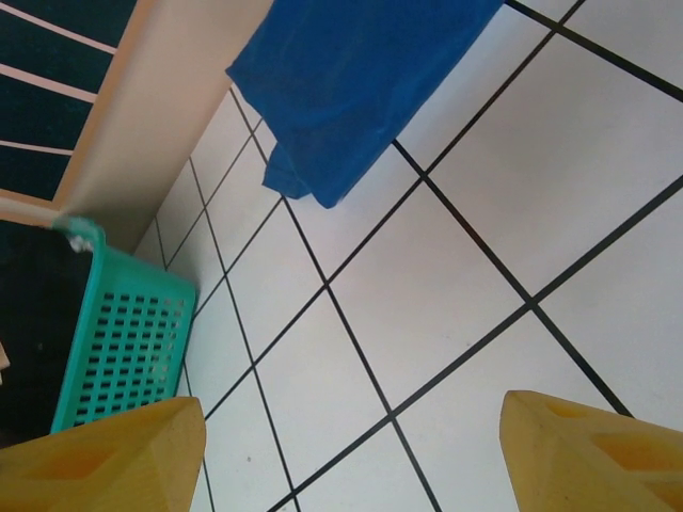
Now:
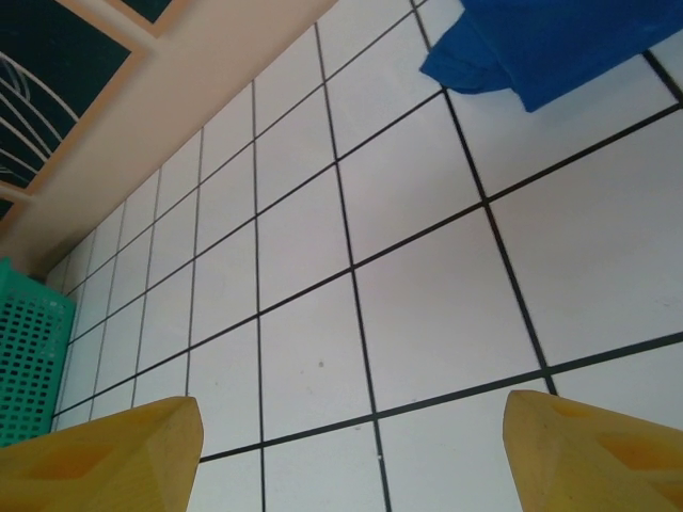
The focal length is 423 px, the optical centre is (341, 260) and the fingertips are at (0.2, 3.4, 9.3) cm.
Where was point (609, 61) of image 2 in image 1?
[368, 158]
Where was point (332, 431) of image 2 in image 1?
out of view
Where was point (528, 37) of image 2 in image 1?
[312, 154]
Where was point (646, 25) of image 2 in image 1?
[376, 130]
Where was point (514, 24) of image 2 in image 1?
[303, 144]
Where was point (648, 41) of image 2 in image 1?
[382, 141]
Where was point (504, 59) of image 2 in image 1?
[300, 176]
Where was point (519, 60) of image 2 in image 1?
[311, 173]
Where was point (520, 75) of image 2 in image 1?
[313, 184]
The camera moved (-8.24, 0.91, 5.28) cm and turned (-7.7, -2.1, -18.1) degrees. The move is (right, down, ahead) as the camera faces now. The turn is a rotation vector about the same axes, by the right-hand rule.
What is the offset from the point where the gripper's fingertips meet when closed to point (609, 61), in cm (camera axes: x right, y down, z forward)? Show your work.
Match in image 1: (368, 158)
Lens distortion: small
Without the rotation = (368, 158) rotated by (7.7, 2.1, 18.1) degrees = (426, 113)
Disparity in x = 426 − 609 = -183 px
Pixels from centre = 426 − 341 = 85 px
Depth = (focal length × move right − pixels from centre × move ahead) / disparity = (423 × (-8.24) − 85 × 5.28) / (-183) = (-3485.52 − 448.8) / (-183) = -3934.32 / (-183) = 21.5 cm
Right of the camera ≈ 13.9 cm
Down from the camera ≈ -10.3 cm
Offset = (right, down, depth) − fingertips = (13.9, -10.3, 21.5) − (0.2, 3.4, 9.3) = (13.7, -13.7, 12.2) cm
Between the fingers? no
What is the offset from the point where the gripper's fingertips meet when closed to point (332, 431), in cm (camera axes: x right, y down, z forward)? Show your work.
Match in image 1: out of view, so can't triangulate
Depth by eye ≈ 26.3 cm
Right of the camera = (x − centre x) × depth / focal length = (332 − 341) × 26.3 / 423 = -0.6 cm
Down from the camera = (y − centre y) × depth / focal length = (431 − 260) × 26.3 / 423 = 10.6 cm
Offset = (right, down, depth) − fingertips = (-0.6, 10.6, 26.3) − (0.2, 3.4, 9.3) = (-0.8, 7.2, 17.0) cm
Between the fingers? no
